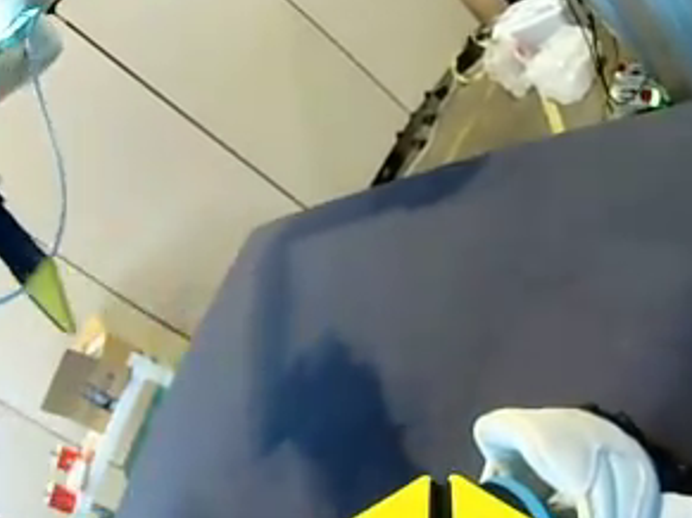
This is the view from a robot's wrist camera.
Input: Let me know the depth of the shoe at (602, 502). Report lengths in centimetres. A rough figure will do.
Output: 15 cm
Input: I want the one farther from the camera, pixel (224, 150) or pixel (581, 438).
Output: pixel (224, 150)
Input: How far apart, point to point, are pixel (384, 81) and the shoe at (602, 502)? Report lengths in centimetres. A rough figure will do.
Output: 271 cm
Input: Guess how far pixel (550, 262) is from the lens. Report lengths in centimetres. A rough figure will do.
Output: 37 cm
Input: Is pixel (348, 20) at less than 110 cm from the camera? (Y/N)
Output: N
